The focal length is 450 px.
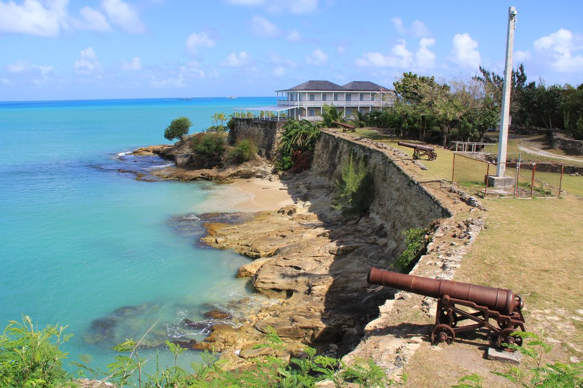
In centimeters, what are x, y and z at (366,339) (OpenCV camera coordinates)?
(127, 247, 755)

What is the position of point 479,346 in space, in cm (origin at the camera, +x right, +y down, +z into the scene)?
(293, 238, 698)

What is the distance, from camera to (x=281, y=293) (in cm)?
1542

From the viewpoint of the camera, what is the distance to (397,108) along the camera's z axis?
31000mm

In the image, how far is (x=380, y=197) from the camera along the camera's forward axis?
20.8 meters

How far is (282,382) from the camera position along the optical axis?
18.6ft

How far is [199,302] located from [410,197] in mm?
8756

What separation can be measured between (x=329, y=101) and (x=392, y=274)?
42.2 m

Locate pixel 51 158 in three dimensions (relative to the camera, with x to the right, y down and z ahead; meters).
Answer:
(-28.90, -4.26, 53.81)

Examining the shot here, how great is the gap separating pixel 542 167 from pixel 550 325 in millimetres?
15098

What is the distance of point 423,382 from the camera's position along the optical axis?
611 centimetres

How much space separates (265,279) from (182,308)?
3.02 meters

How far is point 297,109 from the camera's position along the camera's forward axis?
1813 inches

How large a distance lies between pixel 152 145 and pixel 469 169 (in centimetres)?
5651

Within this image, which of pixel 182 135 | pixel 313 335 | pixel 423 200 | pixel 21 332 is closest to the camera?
pixel 21 332

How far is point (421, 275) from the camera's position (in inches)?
373

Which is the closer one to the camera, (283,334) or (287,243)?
(283,334)

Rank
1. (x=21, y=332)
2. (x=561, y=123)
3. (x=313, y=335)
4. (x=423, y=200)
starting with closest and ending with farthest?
(x=21, y=332) < (x=313, y=335) < (x=423, y=200) < (x=561, y=123)

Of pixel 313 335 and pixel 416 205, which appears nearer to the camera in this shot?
pixel 313 335

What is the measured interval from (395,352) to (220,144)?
36092 mm

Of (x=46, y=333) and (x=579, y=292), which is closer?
(x=46, y=333)

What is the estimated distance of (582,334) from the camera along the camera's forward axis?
713 cm

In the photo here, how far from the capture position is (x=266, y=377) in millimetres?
5758
